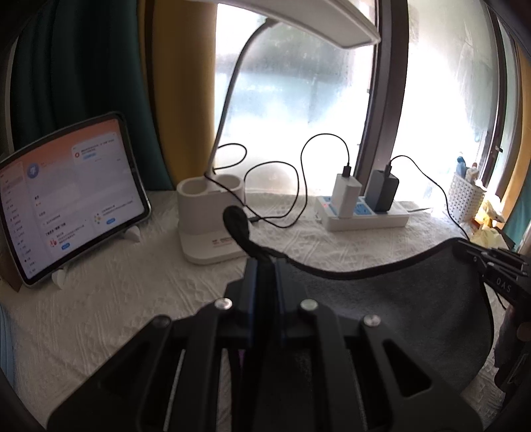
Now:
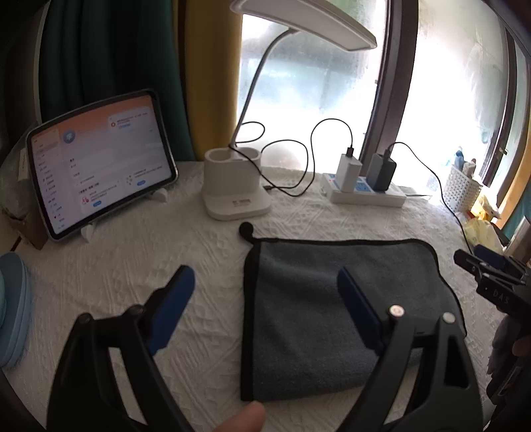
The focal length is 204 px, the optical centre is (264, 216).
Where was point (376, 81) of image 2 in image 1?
[368, 90]
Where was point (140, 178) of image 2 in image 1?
[110, 216]
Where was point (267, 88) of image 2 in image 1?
[249, 103]
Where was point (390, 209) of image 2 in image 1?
[393, 230]
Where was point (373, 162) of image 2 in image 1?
[372, 180]
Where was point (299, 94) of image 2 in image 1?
[285, 108]
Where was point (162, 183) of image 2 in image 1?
[134, 220]
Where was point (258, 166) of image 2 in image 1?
[240, 196]
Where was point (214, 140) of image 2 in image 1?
[191, 167]
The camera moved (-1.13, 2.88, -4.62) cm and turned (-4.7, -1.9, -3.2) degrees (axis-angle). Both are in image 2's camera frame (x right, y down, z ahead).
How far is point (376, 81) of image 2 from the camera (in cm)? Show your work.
Match in image 1: (368, 90)
Lens distortion: too large to triangulate
Depth ~ 40.5 cm
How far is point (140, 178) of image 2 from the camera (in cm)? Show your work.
Match in image 1: (110, 216)
Lens distortion: too large to triangulate
Depth ~ 28.0 cm
